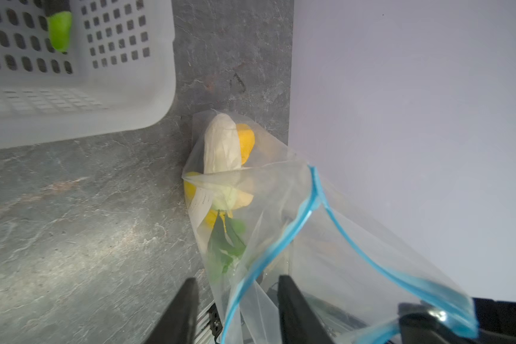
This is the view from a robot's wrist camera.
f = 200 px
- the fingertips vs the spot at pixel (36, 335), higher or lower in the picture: higher
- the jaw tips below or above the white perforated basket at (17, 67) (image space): below
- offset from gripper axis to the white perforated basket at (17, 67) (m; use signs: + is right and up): (-0.18, 0.09)
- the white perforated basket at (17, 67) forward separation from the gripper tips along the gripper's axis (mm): 127
